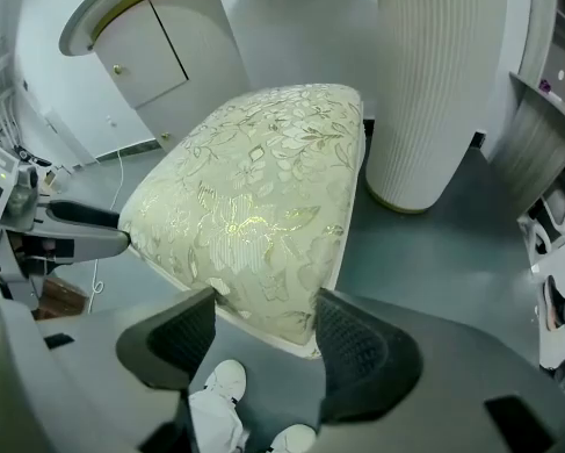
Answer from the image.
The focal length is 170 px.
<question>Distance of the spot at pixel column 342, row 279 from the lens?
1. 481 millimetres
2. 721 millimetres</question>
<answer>1</answer>
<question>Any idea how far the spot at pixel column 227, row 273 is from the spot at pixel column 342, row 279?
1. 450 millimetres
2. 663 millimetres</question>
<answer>1</answer>
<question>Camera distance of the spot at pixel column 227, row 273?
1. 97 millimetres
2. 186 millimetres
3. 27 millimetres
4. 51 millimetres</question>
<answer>1</answer>
